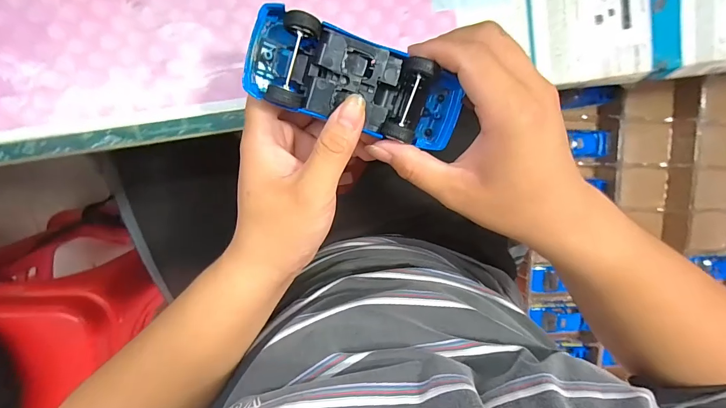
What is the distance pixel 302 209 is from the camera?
0.209m

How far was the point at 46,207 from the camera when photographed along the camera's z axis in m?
0.992

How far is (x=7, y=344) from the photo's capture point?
46.2cm

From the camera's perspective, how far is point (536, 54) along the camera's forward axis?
1.045ft

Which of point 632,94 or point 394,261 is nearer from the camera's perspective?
point 394,261

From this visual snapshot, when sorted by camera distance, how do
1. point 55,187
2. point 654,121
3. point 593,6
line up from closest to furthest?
point 593,6, point 654,121, point 55,187

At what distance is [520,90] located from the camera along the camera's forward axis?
19.1cm

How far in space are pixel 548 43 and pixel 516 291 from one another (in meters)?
0.277

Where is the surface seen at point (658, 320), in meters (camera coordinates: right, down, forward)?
(0.192, 0.075, 0.242)

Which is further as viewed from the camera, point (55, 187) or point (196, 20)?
point (55, 187)

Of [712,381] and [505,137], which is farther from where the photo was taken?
[712,381]

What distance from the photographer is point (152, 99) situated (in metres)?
0.275

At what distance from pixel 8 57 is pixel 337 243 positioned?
0.304 m

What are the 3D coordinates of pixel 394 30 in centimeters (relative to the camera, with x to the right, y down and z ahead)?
(2.6, -14.3, 29.8)

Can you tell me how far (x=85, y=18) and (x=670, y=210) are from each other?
898 millimetres

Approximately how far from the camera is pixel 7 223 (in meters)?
0.932

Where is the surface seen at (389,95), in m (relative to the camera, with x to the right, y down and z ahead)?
(0.017, -0.070, 0.233)

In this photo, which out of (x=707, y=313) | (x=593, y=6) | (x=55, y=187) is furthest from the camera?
(x=55, y=187)

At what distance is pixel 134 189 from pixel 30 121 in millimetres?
176

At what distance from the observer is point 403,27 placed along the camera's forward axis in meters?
0.299

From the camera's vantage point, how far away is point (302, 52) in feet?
0.698

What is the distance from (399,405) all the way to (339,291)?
11.1 centimetres
